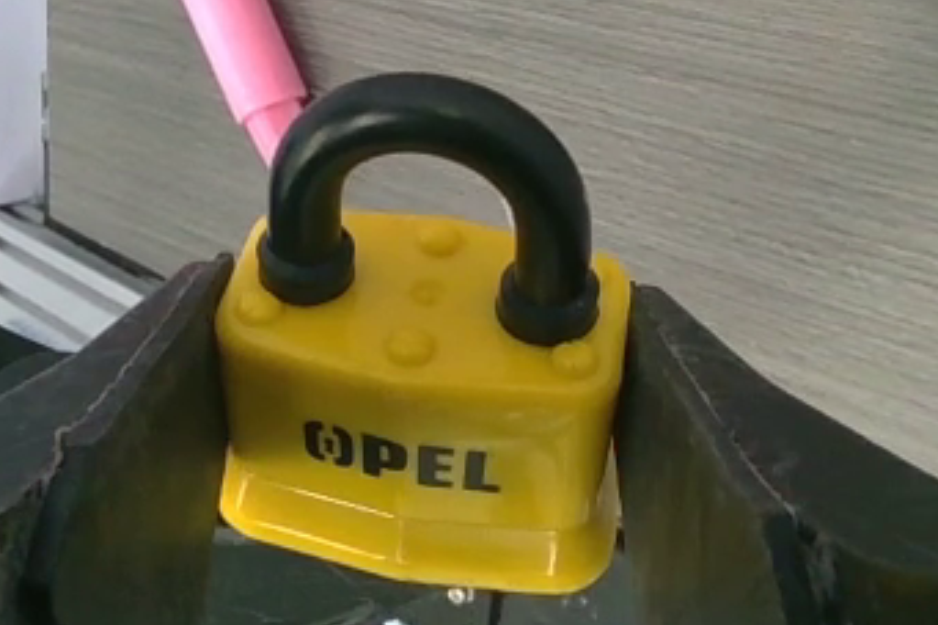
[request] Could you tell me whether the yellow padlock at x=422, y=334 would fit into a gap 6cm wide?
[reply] yes
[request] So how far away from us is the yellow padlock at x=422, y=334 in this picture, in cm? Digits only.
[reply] 12.5
